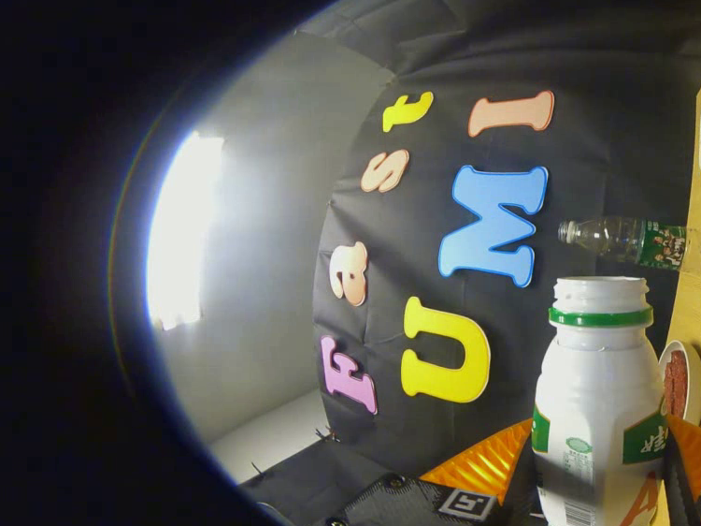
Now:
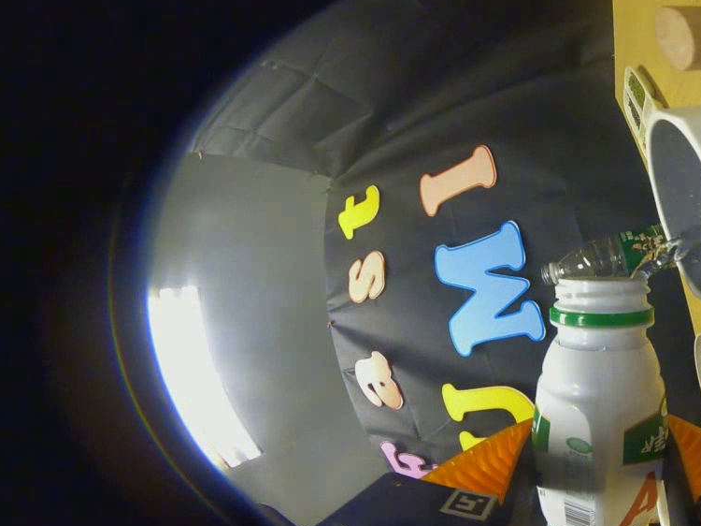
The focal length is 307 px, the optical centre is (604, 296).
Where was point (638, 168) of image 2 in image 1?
[685, 169]
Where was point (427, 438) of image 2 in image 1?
[371, 345]
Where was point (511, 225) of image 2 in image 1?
[542, 171]
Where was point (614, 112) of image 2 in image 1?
[686, 108]
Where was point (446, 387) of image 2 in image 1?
[412, 300]
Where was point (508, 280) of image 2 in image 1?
[517, 220]
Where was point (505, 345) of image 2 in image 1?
[486, 279]
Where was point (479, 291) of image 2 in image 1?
[485, 220]
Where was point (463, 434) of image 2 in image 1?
[407, 353]
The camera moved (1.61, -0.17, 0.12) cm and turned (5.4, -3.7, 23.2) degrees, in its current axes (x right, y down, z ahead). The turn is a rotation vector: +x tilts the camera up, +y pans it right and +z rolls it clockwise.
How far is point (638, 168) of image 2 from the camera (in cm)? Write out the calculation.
Match in image 1: (685, 169)
Lens distortion: too large to triangulate
Depth by eye ≈ 76.7 cm
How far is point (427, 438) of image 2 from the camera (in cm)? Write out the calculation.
Match in image 1: (371, 345)
Lens distortion: too large to triangulate
Depth by eye ≈ 82.3 cm
